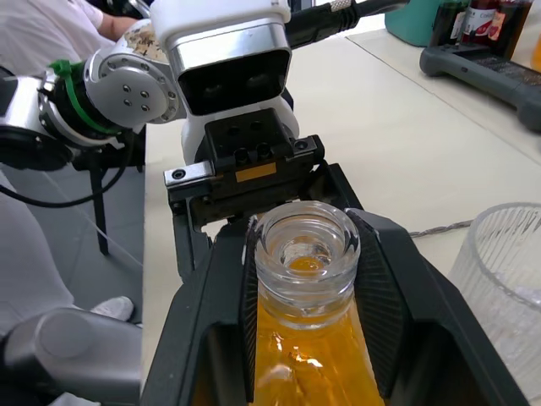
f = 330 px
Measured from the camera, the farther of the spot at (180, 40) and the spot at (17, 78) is the spot at (17, 78).
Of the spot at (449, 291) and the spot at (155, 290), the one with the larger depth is the spot at (155, 290).
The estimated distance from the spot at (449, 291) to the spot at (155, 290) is 9.2 in.
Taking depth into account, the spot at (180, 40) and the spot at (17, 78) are 9.4 in apart.
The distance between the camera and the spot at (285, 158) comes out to 5.5 in.
